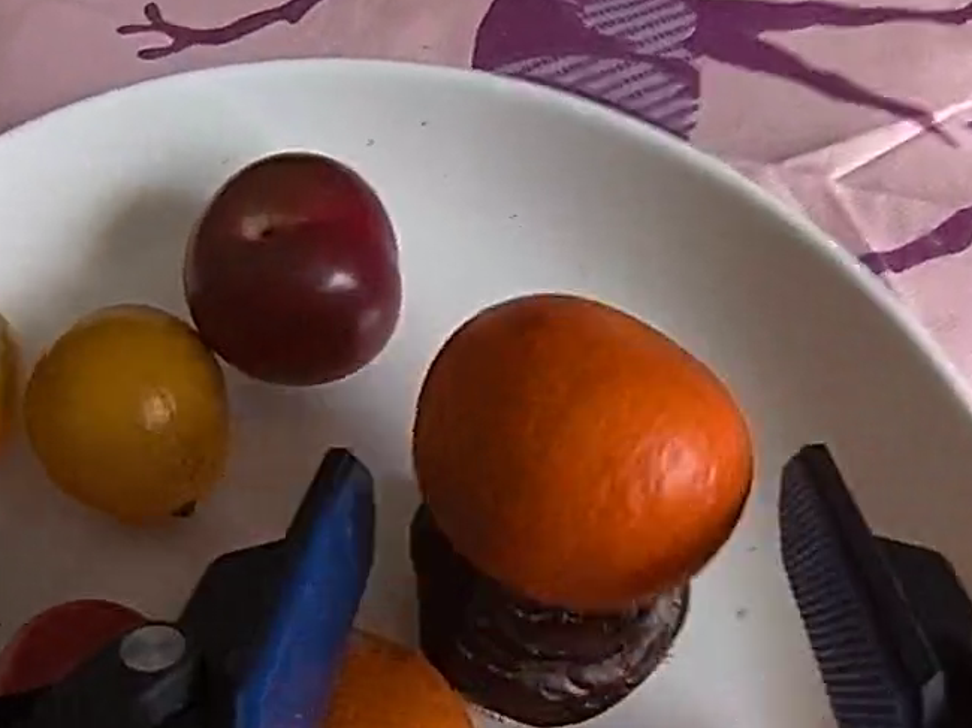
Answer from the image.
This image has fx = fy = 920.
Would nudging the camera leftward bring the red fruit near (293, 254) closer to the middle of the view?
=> yes
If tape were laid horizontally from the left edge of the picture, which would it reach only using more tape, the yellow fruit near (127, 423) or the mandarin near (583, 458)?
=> the mandarin
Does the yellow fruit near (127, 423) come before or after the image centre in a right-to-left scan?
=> after
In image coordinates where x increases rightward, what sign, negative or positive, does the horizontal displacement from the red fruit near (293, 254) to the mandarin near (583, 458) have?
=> positive
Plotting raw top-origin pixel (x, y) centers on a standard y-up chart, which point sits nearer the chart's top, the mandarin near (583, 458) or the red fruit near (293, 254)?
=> the mandarin
